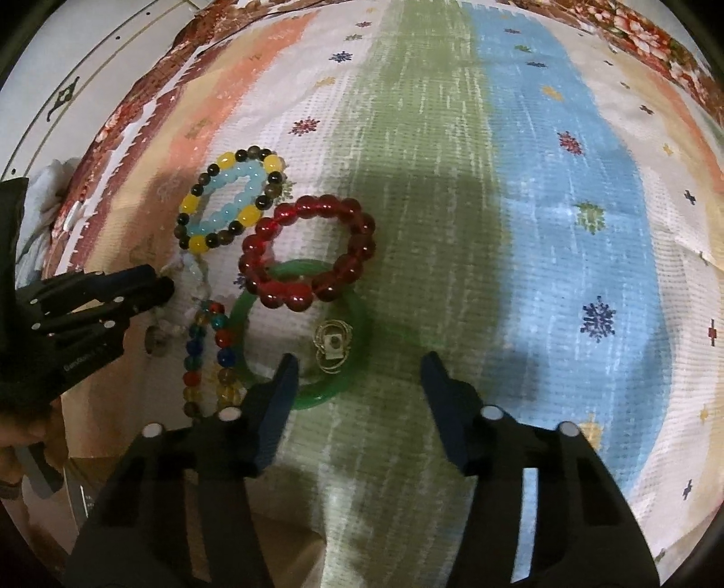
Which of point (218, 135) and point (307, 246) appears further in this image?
point (218, 135)

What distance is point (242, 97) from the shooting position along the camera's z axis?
0.211 metres

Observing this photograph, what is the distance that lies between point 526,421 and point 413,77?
246 mm

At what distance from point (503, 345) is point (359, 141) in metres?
0.145

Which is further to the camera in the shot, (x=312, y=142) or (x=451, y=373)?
(x=312, y=142)

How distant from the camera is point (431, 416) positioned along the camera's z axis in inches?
4.30

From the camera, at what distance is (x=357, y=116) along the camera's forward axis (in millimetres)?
169

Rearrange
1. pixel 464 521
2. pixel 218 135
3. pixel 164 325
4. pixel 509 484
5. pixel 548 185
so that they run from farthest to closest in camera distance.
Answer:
pixel 218 135 → pixel 164 325 → pixel 548 185 → pixel 464 521 → pixel 509 484

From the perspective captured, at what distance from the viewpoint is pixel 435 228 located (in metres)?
0.133

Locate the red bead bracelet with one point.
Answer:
(308, 253)

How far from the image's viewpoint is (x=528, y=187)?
128mm

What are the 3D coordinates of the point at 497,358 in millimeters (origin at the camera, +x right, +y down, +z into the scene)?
(59, 29, 110)

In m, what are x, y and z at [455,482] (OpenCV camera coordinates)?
(0.041, 0.084, 0.097)

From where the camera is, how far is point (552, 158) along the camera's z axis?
0.129 metres

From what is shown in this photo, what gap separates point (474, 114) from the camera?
0.150m

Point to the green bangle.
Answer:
(317, 393)

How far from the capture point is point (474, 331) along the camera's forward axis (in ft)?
0.380

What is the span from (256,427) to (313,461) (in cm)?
6.2

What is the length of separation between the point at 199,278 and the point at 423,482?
16.9 cm
